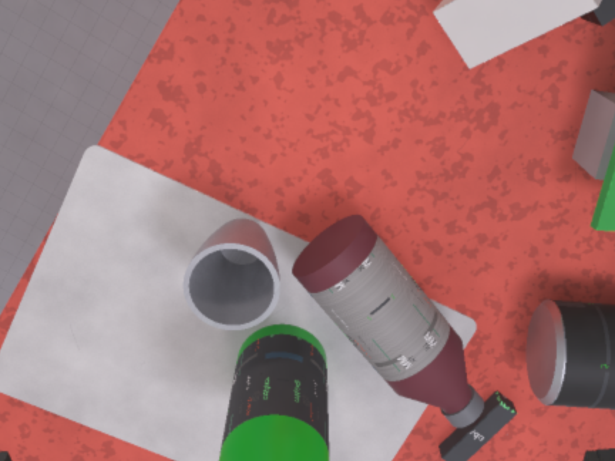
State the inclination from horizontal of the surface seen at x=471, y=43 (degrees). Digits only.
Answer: 34
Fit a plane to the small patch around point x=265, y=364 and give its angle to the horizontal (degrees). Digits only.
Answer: 90
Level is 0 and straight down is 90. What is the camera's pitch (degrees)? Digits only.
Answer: 68
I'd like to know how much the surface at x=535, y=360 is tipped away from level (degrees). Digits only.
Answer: 90
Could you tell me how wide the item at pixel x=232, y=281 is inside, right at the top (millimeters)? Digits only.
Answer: 53
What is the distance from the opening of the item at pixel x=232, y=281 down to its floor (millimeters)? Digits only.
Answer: 69
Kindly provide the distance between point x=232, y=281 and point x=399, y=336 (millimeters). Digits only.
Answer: 122
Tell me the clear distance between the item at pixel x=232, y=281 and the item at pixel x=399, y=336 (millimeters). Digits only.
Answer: 11
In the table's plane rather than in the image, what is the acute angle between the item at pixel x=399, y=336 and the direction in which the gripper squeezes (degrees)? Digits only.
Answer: 53
